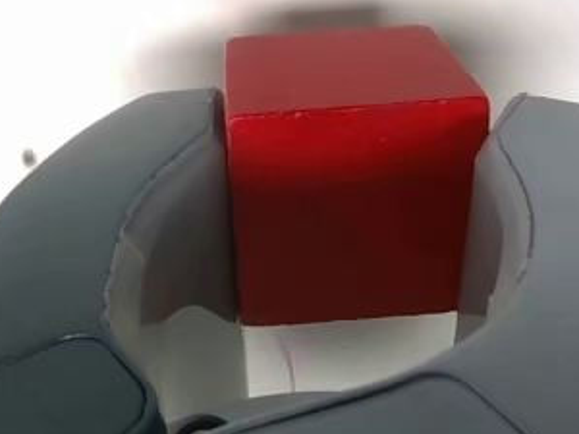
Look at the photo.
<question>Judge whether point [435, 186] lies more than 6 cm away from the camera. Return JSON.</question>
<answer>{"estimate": true}</answer>
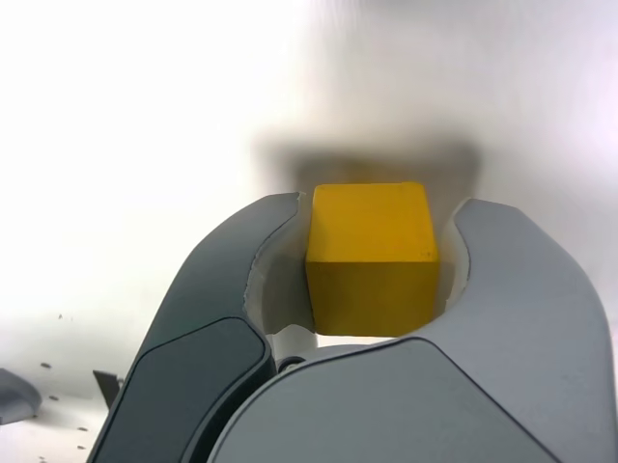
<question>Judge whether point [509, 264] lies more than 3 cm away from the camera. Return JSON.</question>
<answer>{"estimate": true}</answer>
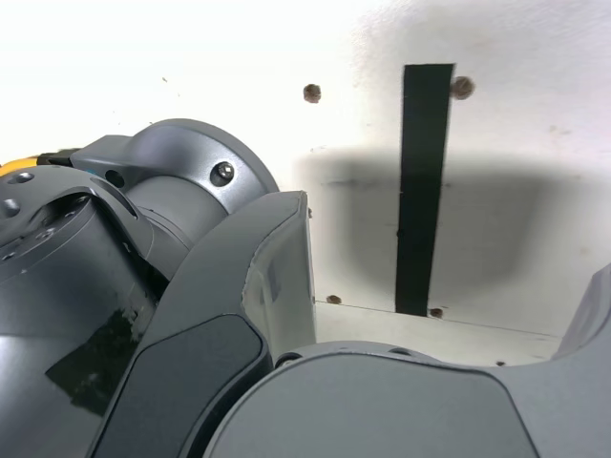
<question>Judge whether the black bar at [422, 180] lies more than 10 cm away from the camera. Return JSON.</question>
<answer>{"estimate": true}</answer>
